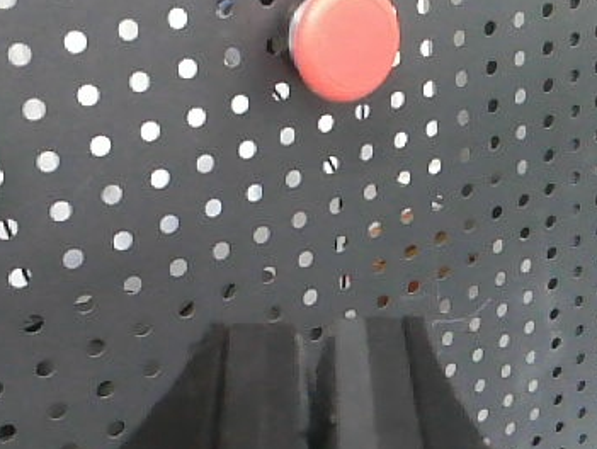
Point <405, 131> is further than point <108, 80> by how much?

around 0.064 meters

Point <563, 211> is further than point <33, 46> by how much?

around 0.137 meters

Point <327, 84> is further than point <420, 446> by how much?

around 0.173 meters

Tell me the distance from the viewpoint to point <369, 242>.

around 0.317 meters

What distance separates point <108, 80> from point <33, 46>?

around 0.023 meters

